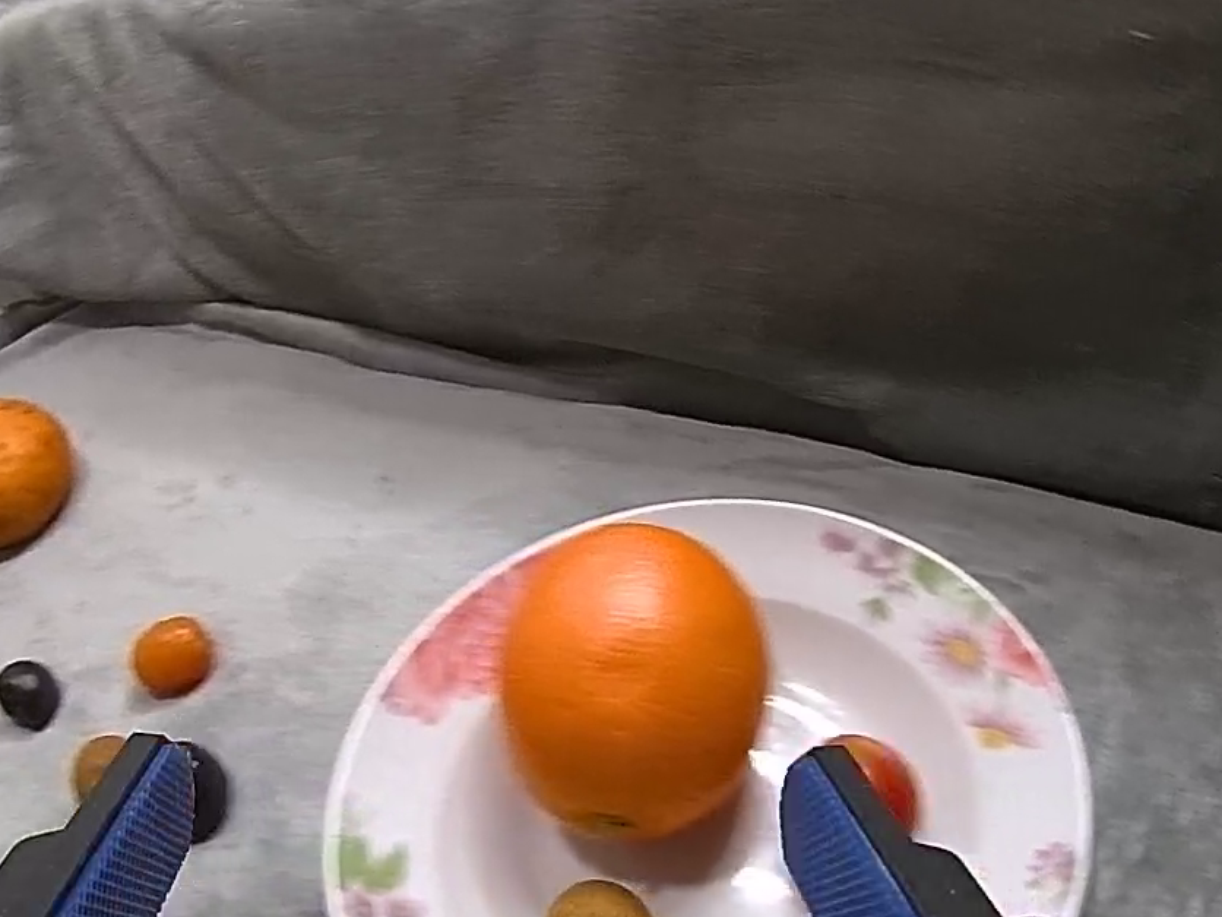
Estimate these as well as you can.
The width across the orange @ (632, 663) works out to 59 mm.
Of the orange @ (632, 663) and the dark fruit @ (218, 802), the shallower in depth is the orange.
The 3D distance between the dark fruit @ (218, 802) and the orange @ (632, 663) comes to 134 mm.
